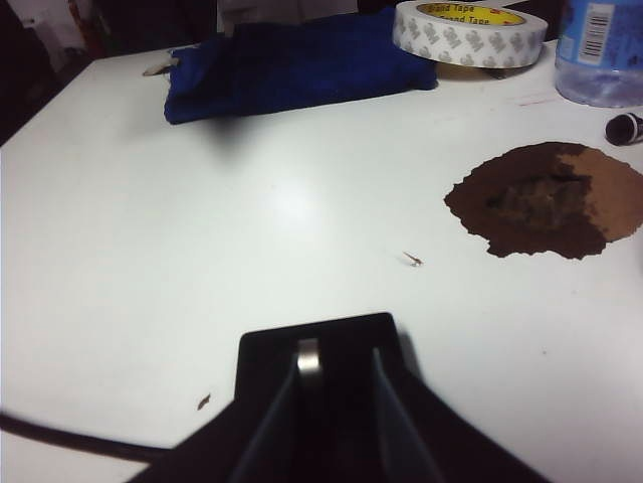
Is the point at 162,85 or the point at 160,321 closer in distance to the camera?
the point at 160,321

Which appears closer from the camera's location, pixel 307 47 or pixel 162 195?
pixel 162 195

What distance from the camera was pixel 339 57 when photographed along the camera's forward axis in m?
0.348

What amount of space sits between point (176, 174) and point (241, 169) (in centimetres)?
4.0

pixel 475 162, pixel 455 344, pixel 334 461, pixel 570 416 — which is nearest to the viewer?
pixel 334 461

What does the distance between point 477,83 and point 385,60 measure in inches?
2.70

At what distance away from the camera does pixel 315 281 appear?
0.191 m

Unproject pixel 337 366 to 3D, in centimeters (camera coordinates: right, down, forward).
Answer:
(0.3, 3.8, 13.8)

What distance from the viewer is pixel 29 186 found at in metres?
0.288

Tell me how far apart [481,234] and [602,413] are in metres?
0.087

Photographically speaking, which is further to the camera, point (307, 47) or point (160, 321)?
point (307, 47)

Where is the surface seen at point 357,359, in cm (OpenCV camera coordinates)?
(0.9, 3.6, 13.9)

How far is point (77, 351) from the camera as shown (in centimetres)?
17.4

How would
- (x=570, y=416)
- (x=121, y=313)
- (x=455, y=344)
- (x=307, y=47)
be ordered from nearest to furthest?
1. (x=570, y=416)
2. (x=455, y=344)
3. (x=121, y=313)
4. (x=307, y=47)

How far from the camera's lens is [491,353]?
0.520ft

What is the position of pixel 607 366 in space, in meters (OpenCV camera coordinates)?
(0.092, 0.042, 0.151)

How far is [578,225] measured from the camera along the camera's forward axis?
205 mm

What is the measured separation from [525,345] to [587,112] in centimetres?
19.4

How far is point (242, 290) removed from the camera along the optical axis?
0.191 m

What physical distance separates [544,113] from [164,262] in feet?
0.794

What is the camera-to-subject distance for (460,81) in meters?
0.336

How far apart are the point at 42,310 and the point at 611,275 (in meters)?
0.233

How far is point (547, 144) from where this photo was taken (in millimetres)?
259
